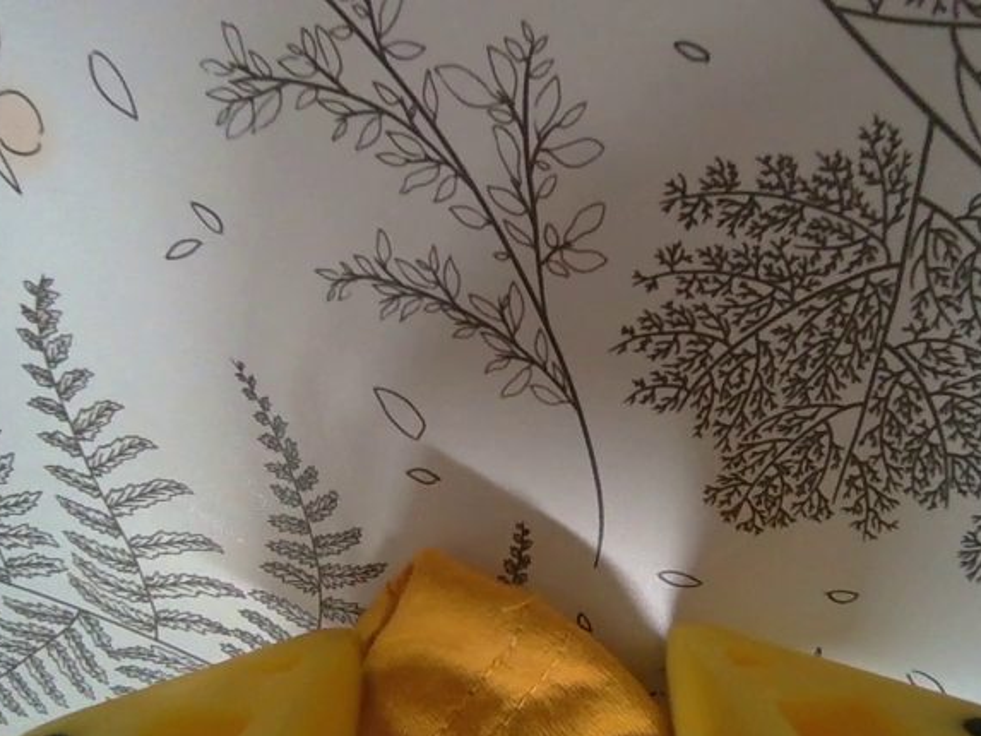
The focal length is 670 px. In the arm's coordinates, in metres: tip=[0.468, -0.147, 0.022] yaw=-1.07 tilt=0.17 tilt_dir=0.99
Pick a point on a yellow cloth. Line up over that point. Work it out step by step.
Yellow cloth: at (500, 714)
Where the gripper would land: (513, 655)
Error right in the image ≈ -0.001 m
Error up in the image ≈ -0.003 m
Image right, in the arm's axes = (cos(yaw), sin(yaw)) = (cos(-1.07), sin(-1.07)) = (0.480, -0.877)
Image up, in the arm's axes = (-sin(yaw), cos(yaw)) = (0.877, 0.480)
Move = error right · image right + error up · image up = -0.001 · (0.480, -0.877) + (-0.003) · (0.877, 0.480) = (-0.003, -0.001) m
Target = tip + move = (0.468, -0.147) + (-0.003, -0.001) = (0.465, -0.148) m
Distance to move = √((-0.003)² + (-0.001)²) = 0.003 m
Lined up to begin with (within 0.02 m)? 0.003 < 0.02, so yes
